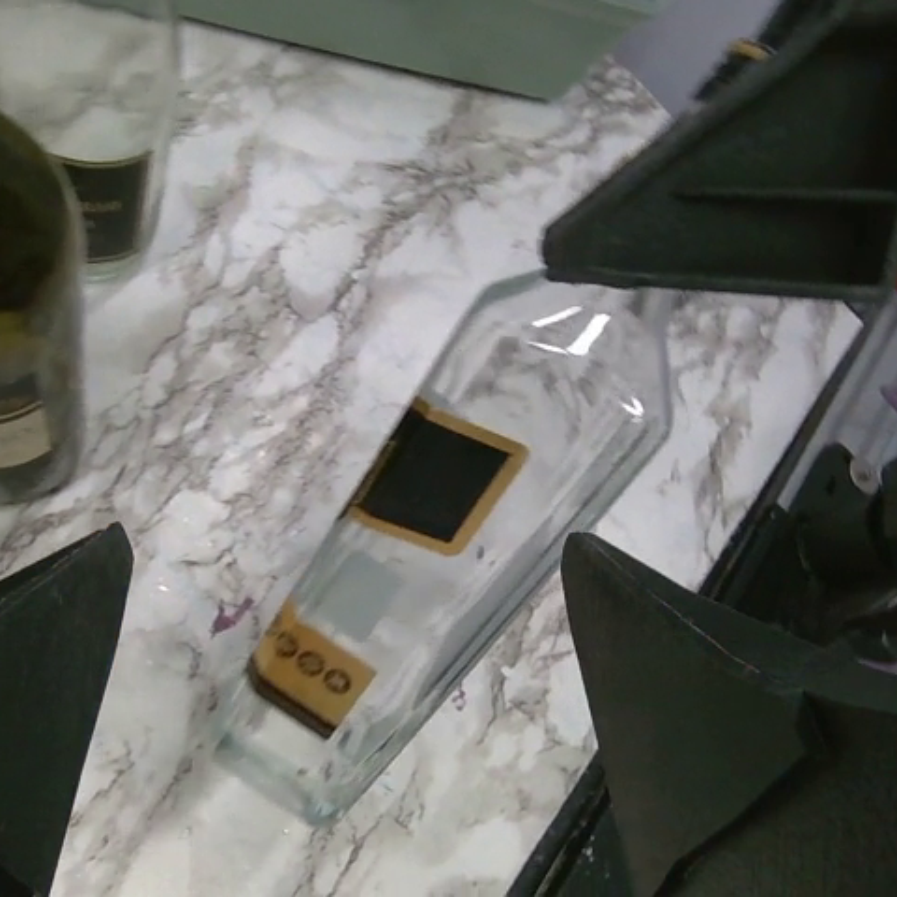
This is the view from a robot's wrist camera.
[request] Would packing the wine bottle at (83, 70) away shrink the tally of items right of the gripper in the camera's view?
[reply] no
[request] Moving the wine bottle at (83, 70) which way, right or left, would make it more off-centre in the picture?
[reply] left
